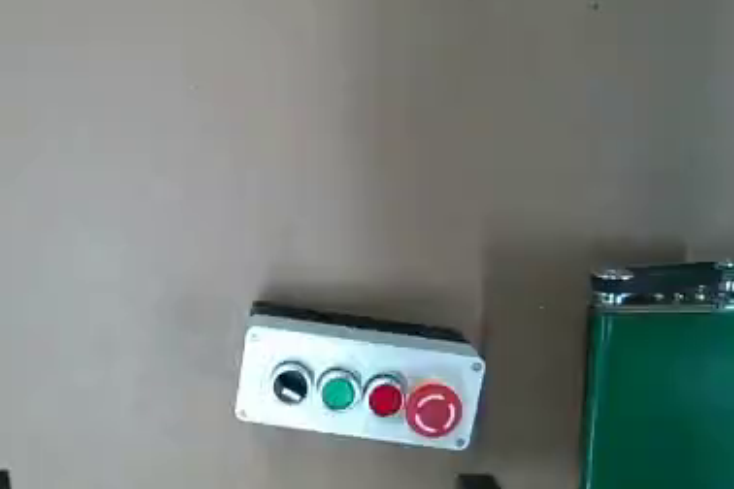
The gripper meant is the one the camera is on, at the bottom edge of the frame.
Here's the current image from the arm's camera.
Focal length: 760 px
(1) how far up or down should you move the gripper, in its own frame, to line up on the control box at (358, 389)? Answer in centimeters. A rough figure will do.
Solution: down by 10cm
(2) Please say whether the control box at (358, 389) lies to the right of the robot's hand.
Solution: yep
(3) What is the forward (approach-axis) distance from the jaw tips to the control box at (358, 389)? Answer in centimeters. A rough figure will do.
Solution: ~36cm
